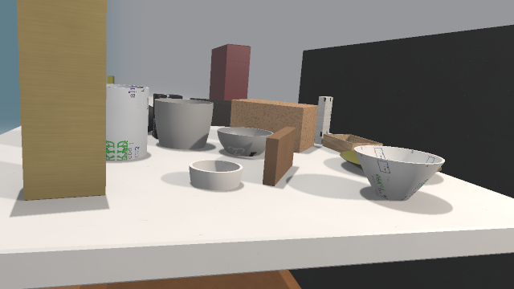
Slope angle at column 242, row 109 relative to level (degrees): 90
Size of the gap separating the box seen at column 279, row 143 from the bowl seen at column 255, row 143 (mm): 41
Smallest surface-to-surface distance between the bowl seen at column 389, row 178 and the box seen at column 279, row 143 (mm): 84
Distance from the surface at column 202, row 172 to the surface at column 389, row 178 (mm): 199
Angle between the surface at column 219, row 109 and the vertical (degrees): 0
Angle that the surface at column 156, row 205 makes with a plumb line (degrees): 90
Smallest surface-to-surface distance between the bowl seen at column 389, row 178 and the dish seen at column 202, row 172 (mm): 130
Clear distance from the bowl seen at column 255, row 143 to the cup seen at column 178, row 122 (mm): 18
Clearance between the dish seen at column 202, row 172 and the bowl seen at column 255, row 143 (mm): 111
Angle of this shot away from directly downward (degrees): 80
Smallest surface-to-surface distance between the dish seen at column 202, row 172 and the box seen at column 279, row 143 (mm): 25
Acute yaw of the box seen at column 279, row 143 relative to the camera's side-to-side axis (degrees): 74
